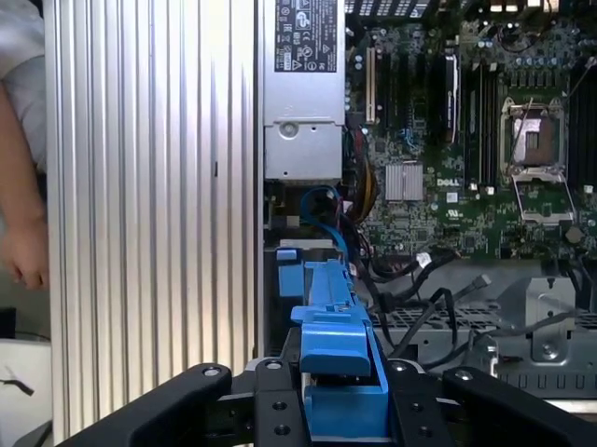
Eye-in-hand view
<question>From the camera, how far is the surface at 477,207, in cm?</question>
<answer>roughly 44.1 cm</answer>
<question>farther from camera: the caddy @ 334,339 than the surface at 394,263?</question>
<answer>no</answer>
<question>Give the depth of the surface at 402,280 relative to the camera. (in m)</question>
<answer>roughly 0.458 m</answer>
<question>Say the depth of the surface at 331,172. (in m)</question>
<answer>roughly 0.299 m</answer>
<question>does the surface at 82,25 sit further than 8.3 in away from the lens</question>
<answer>yes</answer>
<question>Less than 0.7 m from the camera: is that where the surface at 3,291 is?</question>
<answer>no</answer>
